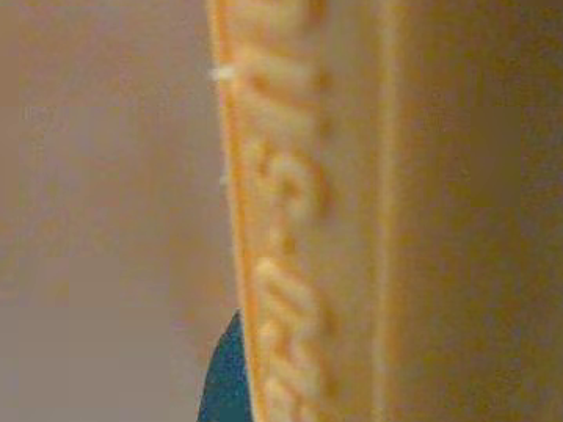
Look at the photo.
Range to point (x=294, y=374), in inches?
2.6 in
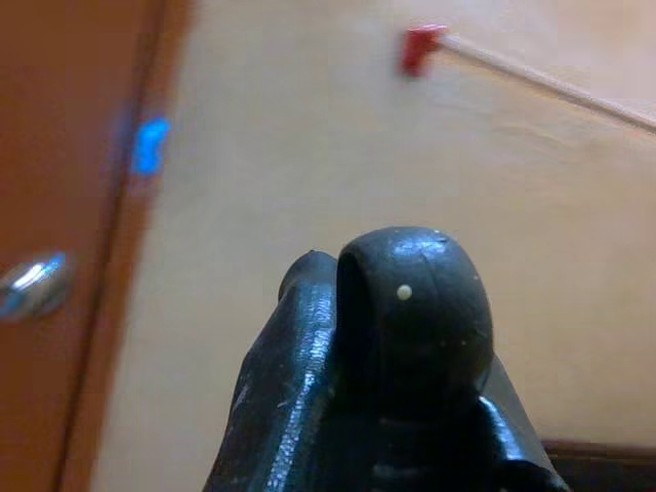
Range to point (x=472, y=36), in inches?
21.9 in
